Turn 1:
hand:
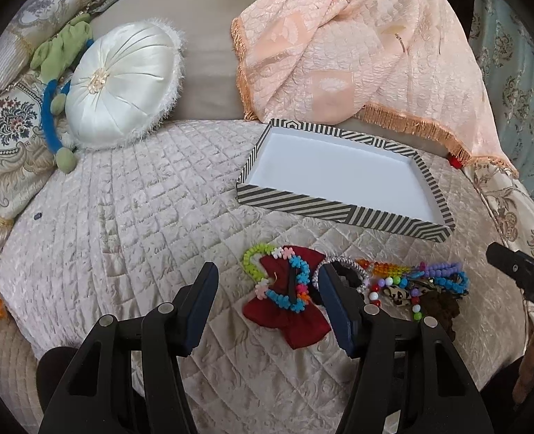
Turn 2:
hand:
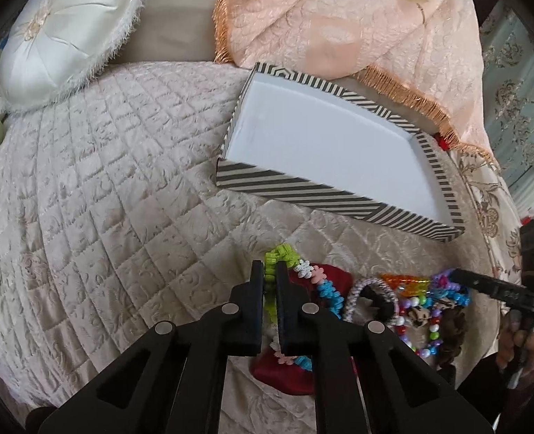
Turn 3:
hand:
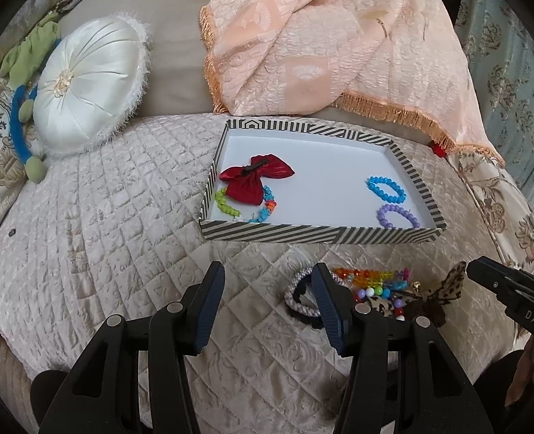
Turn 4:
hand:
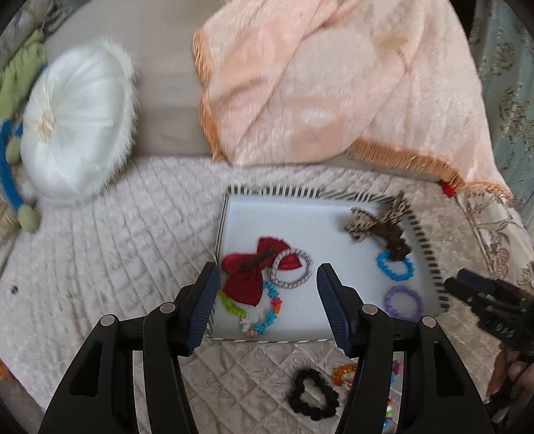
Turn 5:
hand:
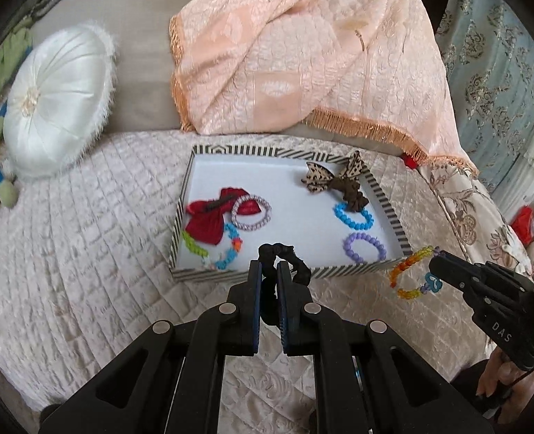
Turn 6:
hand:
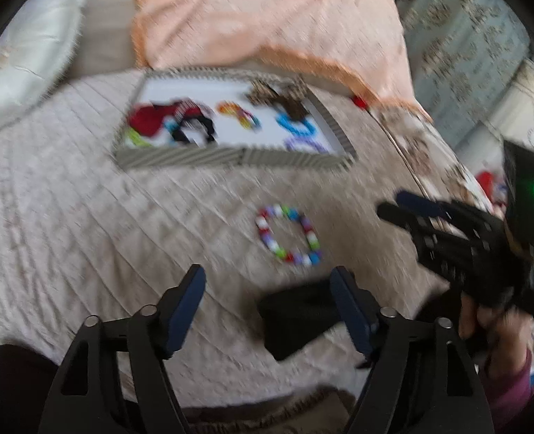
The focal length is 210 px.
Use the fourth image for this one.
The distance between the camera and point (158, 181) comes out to 39.1 centimeters.
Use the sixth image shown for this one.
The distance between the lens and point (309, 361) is 17.8 centimeters.
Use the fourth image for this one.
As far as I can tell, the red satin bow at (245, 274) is 24.8 centimeters from the camera.
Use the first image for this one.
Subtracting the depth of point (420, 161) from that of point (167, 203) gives -5.7 centimeters.
